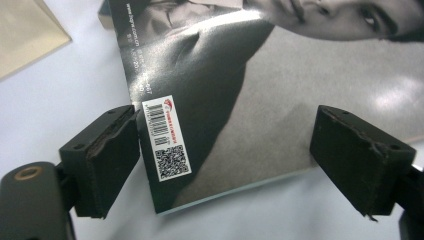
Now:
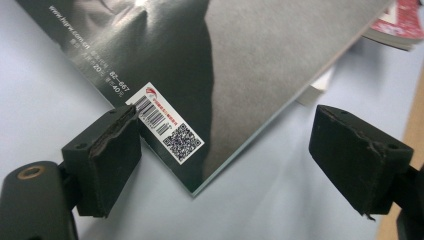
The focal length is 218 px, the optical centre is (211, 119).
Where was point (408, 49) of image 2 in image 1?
out of view
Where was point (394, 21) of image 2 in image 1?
out of view
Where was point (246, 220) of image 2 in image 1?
out of view
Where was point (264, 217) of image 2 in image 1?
out of view
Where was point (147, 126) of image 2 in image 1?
moved
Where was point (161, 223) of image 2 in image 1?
out of view
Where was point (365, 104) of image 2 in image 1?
out of view
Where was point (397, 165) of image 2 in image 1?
on the gripper
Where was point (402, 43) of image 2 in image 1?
out of view
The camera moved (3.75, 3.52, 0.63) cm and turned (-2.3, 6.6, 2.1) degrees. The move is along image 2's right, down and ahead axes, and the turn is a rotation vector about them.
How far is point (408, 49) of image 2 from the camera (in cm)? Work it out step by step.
Same point in image 1: out of view, so can't triangulate
Depth by eye ≈ 12.3 cm
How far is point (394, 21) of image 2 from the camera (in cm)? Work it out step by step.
Same point in image 1: out of view, so can't triangulate
Depth by eye ≈ 12.3 cm
